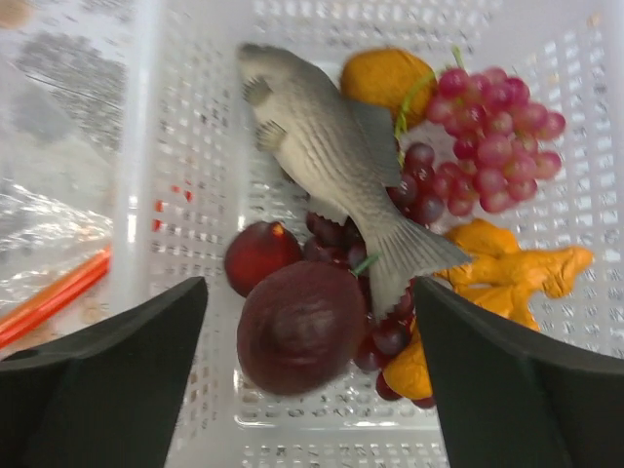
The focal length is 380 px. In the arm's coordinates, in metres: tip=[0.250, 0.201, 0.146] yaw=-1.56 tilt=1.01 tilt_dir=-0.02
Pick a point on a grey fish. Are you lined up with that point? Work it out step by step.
Grey fish: at (330, 140)
Where the gripper would land if lowered vertically: (307, 288)
Gap right in the picture ≈ 0.014 m
Gap up in the picture ≈ 0.085 m
Picture right, in the arm's axes = (cos(yaw), sin(yaw)) = (cos(-1.56), sin(-1.56)) = (0.011, -1.000)
Picture up, in the arm's axes = (-sin(yaw), cos(yaw)) = (1.000, 0.011)
Move = gap right · picture right + gap up · picture up = 0.014 · (0.011, -1.000) + 0.085 · (1.000, 0.011) = (0.085, -0.013) m
Goal = tip + move = (0.250, 0.201) + (0.085, -0.013) = (0.335, 0.188) m
Length of the move = √(0.085² + (-0.013)²) = 0.086 m
Lined up (within 0.02 m)? 0.086 ≥ 0.02, so no
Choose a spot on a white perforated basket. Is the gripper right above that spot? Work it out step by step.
White perforated basket: at (187, 134)
Where the gripper would land if lowered vertically: (307, 288)
Gap right in the picture ≈ -0.067 m
Gap up in the picture ≈ 0.086 m
Picture right, in the arm's axes = (cos(yaw), sin(yaw)) = (cos(-1.56), sin(-1.56)) = (0.011, -1.000)
Picture up, in the arm's axes = (-sin(yaw), cos(yaw)) = (1.000, 0.011)
Move = gap right · picture right + gap up · picture up = -0.067 · (0.011, -1.000) + 0.086 · (1.000, 0.011) = (0.085, 0.068) m
Goal = tip + move = (0.250, 0.201) + (0.085, 0.068) = (0.335, 0.269) m
Length of the move = √(0.085² + 0.068²) = 0.109 m
Lined up (within 0.02 m)? 0.109 ≥ 0.02, so no
